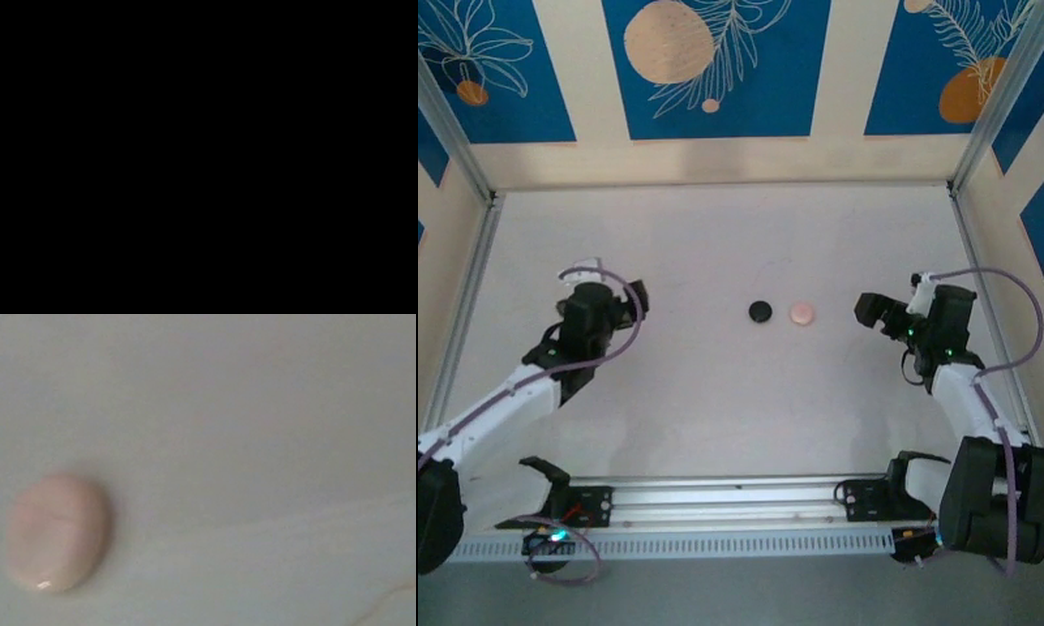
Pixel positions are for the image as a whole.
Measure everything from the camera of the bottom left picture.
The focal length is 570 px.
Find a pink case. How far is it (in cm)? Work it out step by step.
Location: (60, 532)
Edge pixels: (59, 475), (59, 591)
Size in the image = 591 - 475 = 116 px
True size ~ 4.7 cm
Distance from the camera = focal length * true size / size in the image = 570 * 4.7 / 116 = 23.1 cm
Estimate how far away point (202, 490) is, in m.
0.231
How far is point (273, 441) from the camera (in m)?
0.225
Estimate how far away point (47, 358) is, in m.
0.306
